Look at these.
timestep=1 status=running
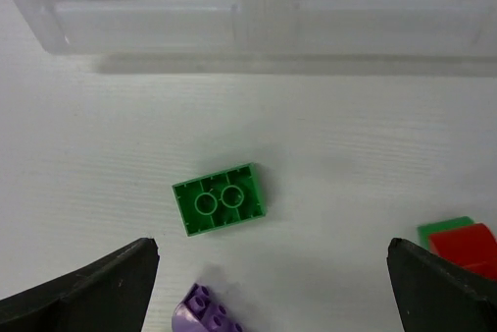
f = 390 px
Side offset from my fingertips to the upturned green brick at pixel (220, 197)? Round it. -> Seen from the wrist camera, the upturned green brick at pixel (220, 197) is offset from the fingertips by 3 cm left.
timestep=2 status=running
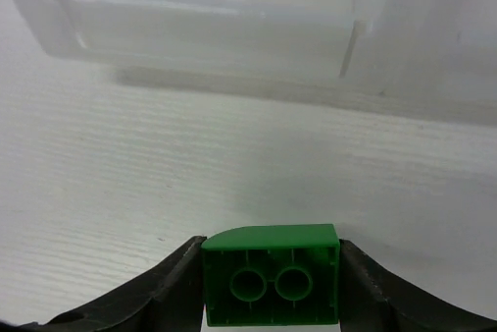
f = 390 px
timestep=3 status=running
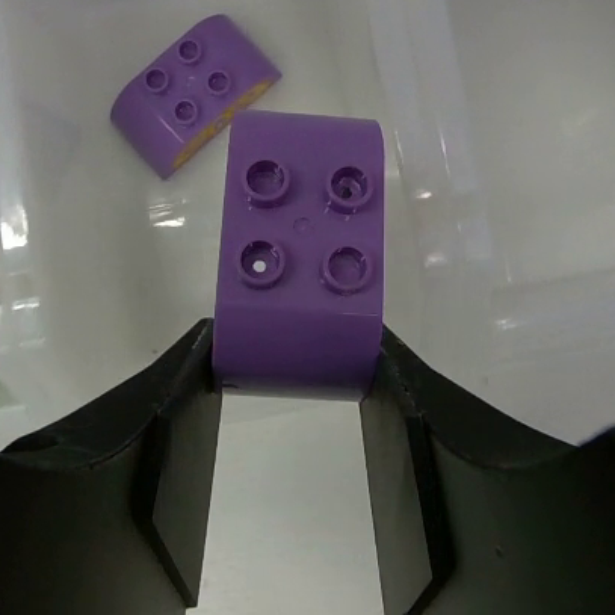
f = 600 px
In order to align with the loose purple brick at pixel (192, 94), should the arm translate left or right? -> To line up with the loose purple brick at pixel (192, 94), the gripper must shift left.
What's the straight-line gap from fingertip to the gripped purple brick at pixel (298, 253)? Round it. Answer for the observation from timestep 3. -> The straight-line distance between the gripper tips and the gripped purple brick at pixel (298, 253) is 4 cm.
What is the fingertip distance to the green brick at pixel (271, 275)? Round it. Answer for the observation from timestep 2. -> Measured at the fingertips, my distance to the green brick at pixel (271, 275) is 1 cm.
